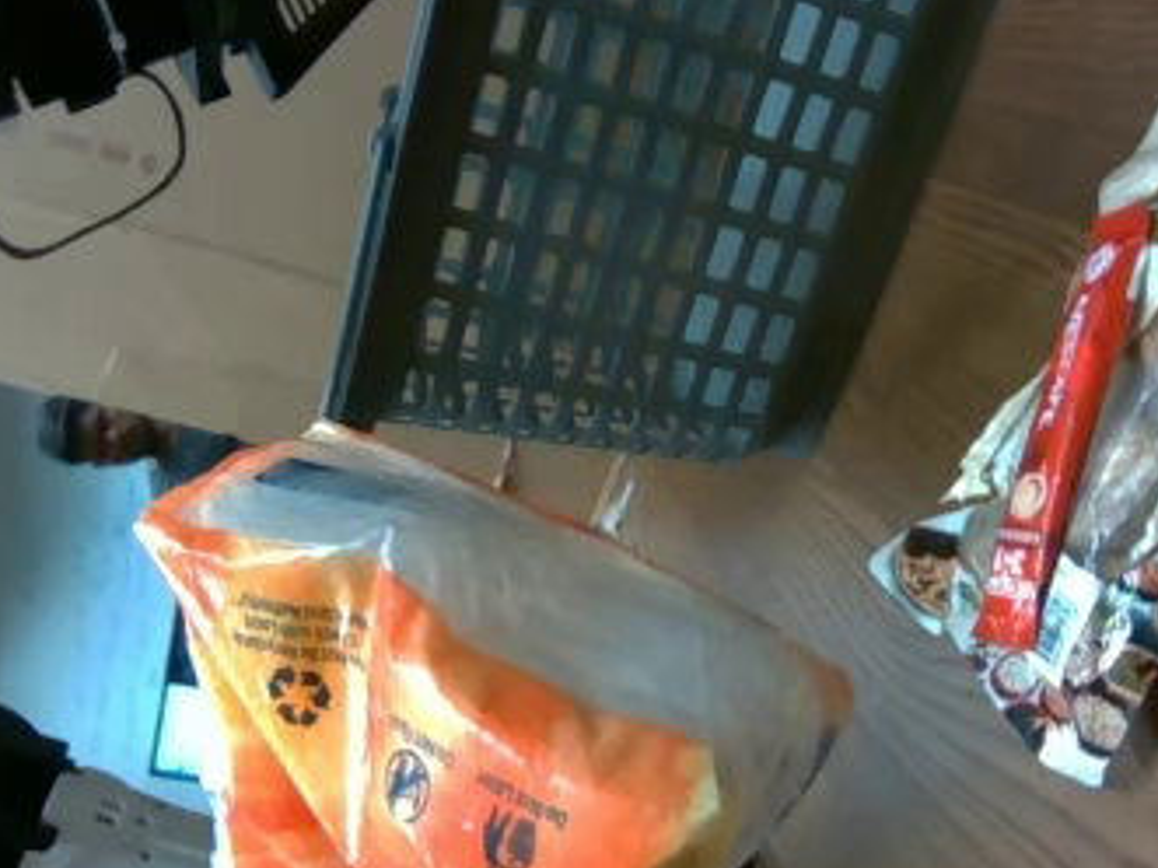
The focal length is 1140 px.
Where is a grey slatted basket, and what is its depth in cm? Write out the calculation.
Pixel: (655, 145)
Edge pixels: (377, 162), (910, 212)
Span in the image = √((910 - 377)² + (212 - 162)²) = 535 px
Actual span ≈ 28.1 cm
Distance from the camera = focal length · actual span / span in the image = 1140 · 28.1 / 535 = 59.9 cm
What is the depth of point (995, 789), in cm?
44.2
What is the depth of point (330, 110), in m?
0.863
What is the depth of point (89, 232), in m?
0.862
